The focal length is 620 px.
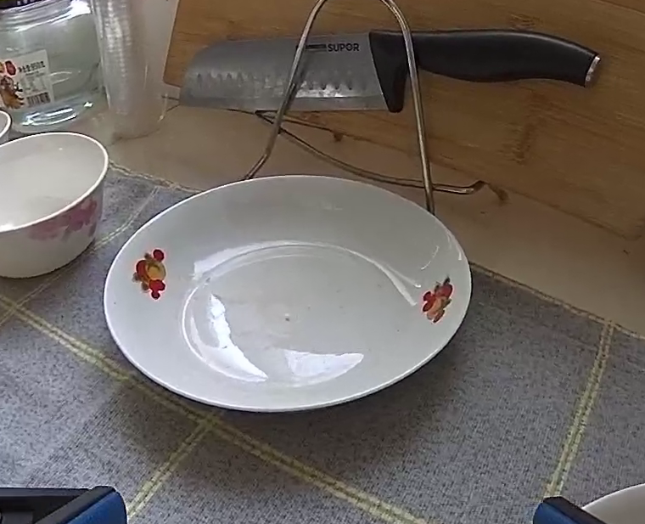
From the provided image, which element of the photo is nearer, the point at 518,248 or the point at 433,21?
the point at 433,21

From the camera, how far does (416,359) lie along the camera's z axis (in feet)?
0.87

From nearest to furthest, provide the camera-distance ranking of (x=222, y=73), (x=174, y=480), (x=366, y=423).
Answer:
(x=174, y=480)
(x=366, y=423)
(x=222, y=73)

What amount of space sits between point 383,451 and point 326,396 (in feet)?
0.12

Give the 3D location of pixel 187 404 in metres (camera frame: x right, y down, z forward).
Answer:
(-0.063, 0.065, 0.284)

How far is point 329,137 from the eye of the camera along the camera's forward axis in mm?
506

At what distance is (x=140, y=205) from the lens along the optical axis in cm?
41.7

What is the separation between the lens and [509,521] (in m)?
0.23

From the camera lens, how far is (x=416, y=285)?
0.33 m

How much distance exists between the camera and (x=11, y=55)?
0.50m

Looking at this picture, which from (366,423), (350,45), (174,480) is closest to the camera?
(174,480)

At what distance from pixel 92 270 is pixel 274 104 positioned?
0.524 ft

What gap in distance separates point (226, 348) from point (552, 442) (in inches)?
6.35

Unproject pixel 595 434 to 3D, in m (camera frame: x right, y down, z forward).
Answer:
(0.126, 0.076, 0.263)

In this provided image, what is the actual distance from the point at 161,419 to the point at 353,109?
8.48 inches

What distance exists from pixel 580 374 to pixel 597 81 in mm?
151

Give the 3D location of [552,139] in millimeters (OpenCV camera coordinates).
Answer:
(121, -67, 316)

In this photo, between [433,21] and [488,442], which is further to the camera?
[433,21]

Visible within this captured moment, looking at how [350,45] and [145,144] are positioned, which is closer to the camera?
[350,45]

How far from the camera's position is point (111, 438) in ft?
0.88

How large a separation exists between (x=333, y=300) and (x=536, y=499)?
14.8 cm

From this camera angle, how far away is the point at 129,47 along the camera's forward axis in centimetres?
48.3

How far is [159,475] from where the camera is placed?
252 mm
